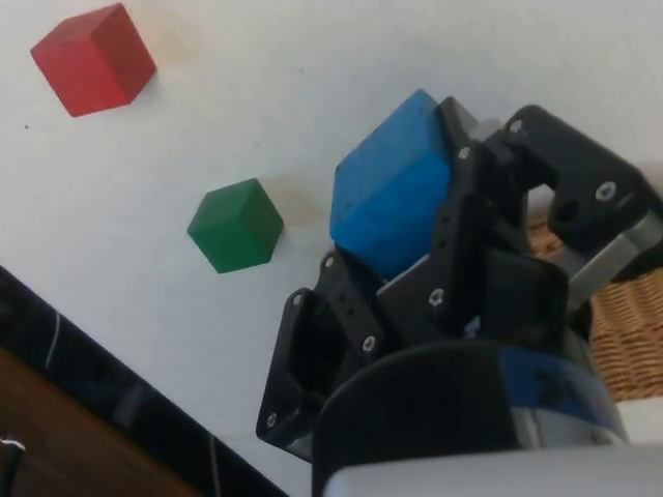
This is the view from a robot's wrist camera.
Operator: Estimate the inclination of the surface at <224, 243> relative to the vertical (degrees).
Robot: 89
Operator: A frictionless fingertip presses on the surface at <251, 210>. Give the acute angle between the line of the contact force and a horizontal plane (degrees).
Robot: 2
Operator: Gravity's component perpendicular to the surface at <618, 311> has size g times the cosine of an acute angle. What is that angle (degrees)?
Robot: 11
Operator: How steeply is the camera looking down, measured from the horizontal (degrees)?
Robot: 46
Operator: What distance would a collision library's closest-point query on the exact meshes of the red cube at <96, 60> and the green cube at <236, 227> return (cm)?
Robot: 10.1
